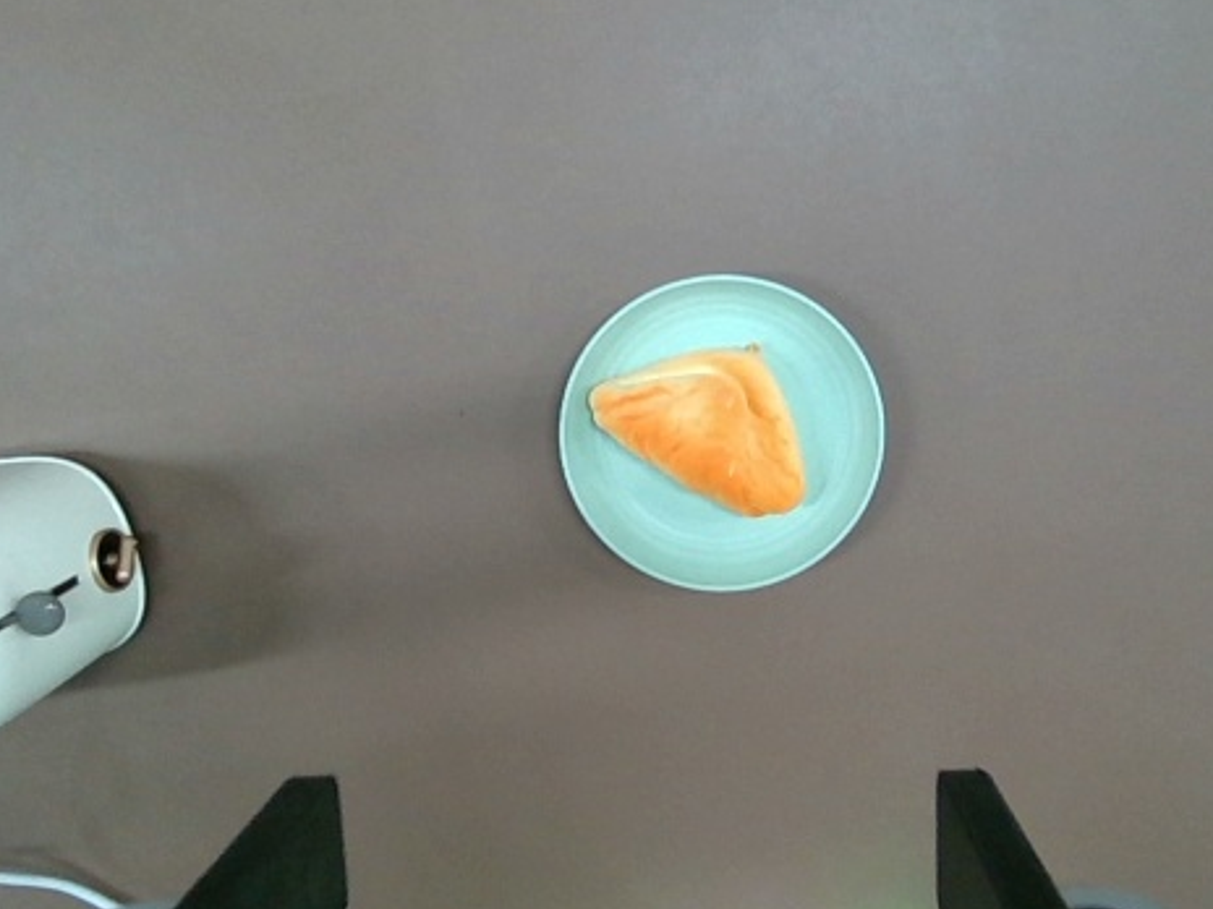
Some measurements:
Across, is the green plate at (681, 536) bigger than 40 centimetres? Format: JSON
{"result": false}
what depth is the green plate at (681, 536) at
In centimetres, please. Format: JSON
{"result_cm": 64.3}
